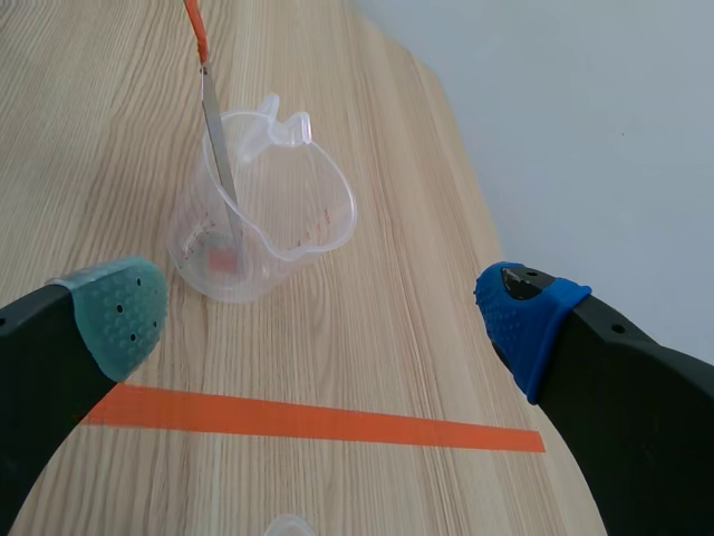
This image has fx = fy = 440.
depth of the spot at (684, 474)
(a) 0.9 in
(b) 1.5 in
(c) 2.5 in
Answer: (c) 2.5 in
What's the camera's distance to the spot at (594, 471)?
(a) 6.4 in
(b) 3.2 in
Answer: (b) 3.2 in
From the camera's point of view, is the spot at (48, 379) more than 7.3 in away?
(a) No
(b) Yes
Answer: (a) No
